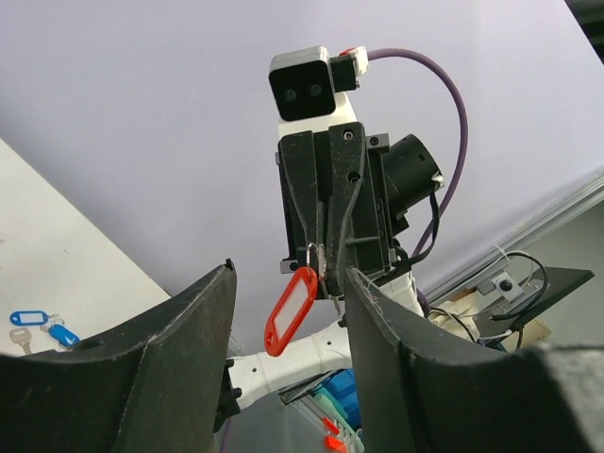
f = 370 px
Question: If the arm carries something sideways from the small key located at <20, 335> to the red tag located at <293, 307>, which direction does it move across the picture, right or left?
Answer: right

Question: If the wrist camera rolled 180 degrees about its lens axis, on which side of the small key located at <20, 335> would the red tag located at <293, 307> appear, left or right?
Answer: left

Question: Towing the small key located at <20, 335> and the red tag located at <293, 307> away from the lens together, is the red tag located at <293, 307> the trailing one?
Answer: yes

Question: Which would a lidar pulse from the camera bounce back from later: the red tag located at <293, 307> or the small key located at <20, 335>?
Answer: the small key

